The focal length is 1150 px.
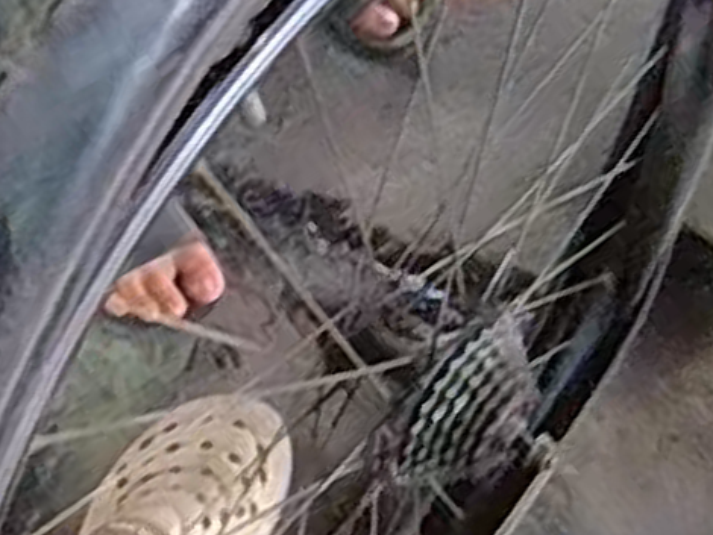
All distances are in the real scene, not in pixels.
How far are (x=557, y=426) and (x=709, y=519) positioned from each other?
0.451ft

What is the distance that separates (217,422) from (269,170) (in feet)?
0.86

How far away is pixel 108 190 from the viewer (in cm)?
27.7

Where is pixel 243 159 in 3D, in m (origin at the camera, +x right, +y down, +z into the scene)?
(-0.095, -0.092, 1.004)

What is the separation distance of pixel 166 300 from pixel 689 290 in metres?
0.41

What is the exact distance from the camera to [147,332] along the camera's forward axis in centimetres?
91.6

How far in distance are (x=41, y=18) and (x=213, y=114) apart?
0.08 meters

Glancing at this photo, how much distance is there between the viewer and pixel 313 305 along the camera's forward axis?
936 mm

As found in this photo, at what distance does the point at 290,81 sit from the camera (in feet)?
3.35

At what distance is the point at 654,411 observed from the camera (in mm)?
859

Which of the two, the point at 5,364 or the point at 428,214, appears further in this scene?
the point at 428,214

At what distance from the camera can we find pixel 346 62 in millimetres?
1021

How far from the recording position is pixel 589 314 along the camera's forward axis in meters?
0.80

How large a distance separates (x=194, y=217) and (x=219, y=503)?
277mm

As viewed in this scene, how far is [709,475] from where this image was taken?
83.5 centimetres

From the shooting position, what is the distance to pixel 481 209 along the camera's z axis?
93.6 centimetres

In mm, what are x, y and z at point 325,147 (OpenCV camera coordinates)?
(-25, -103, 1000)

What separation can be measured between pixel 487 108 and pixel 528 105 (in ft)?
0.13

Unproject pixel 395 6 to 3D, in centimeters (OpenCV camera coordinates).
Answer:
(3.5, -22.9, 101.9)
